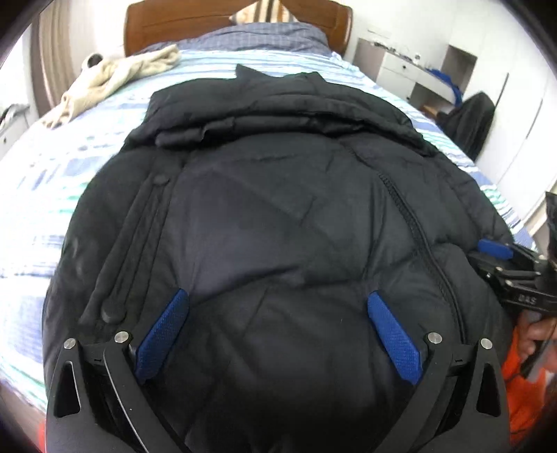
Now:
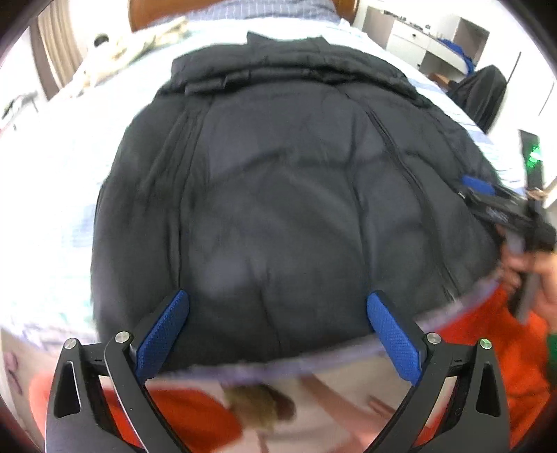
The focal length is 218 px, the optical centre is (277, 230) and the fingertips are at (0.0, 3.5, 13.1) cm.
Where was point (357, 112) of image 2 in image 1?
[373, 183]
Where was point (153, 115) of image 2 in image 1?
[113, 178]
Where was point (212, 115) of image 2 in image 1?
[184, 185]
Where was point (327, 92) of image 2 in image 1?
[332, 152]
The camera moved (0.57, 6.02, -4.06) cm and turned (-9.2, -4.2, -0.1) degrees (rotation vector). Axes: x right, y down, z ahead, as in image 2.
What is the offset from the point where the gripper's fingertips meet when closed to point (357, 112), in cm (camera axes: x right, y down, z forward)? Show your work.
Match in image 1: (373, 183)
Lens distortion: too large to triangulate
Depth by eye ≈ 17.6 cm
Right of the camera ≈ 7.7 cm
Down from the camera ≈ -11.3 cm
From the fingertips = (right, down, depth) − fingertips = (7.7, -11.3, 17.6) − (0.0, 3.5, 13.1) = (7.7, -14.8, 4.5) cm
Between the fingers? no
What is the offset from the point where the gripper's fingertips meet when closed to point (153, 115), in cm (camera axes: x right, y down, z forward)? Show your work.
Match in image 1: (113, 178)
Lens distortion: too large to triangulate
Depth by eye ≈ 18.6 cm
Right of the camera ≈ -13.7 cm
Down from the camera ≈ -12.8 cm
From the fingertips = (right, down, depth) − fingertips = (-13.7, -12.8, 18.6) − (0.0, 3.5, 13.1) = (-13.7, -16.3, 5.5) cm
Between the fingers? no
